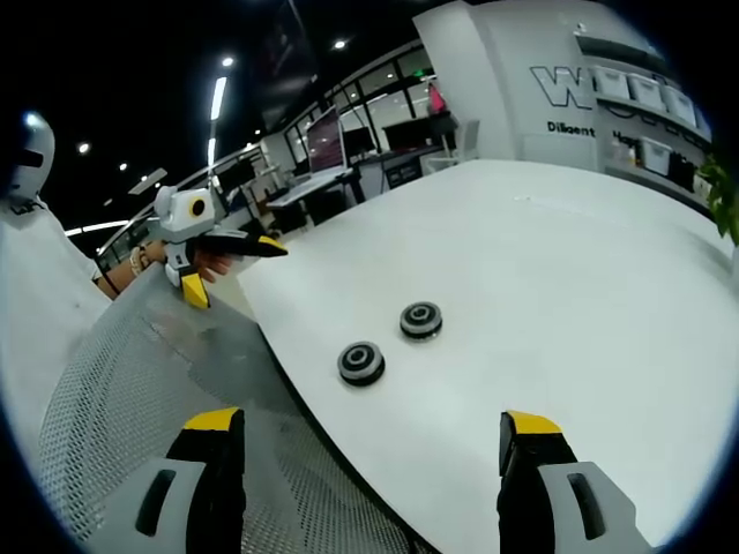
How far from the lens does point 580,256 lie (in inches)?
9.98

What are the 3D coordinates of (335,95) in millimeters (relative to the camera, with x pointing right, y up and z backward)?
(-690, 3684, -3402)

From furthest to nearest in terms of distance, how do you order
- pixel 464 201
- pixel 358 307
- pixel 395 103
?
pixel 395 103, pixel 464 201, pixel 358 307

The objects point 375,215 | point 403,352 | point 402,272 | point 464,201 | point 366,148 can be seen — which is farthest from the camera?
point 366,148

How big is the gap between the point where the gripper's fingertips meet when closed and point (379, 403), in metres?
0.07

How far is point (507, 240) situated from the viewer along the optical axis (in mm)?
338

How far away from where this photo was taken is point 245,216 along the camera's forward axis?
131.35 inches

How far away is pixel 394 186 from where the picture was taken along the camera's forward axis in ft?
7.01

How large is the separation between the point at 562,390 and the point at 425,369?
12.5 centimetres

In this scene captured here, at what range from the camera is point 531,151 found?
2.892 feet

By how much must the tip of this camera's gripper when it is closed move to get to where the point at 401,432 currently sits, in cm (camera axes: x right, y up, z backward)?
(1.8, -4.5, -4.0)

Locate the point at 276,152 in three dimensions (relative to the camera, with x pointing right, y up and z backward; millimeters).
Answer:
(-2242, 3280, -4713)

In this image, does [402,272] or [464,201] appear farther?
[464,201]

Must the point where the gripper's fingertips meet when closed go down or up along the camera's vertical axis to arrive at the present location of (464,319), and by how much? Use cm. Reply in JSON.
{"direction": "up", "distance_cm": 3.5}

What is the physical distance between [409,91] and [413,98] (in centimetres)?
14.3

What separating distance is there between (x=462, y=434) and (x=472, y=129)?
88.61 inches

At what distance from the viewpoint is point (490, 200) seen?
0.50 m

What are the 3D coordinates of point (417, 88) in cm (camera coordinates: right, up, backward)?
(64.0, 292.9, -253.3)

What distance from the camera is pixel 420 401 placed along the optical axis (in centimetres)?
18.2

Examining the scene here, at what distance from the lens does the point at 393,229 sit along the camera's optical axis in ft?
1.62

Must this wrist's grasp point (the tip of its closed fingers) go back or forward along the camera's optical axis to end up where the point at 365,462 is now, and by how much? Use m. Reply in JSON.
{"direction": "forward", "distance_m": 0.025}

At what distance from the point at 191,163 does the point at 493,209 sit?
569.9 cm

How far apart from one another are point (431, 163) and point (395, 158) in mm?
439

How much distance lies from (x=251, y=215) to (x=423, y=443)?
13.122ft

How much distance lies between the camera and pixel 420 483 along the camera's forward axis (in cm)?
12.7

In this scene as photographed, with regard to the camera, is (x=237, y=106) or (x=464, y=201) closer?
(x=464, y=201)

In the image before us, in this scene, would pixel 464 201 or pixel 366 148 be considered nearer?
pixel 464 201
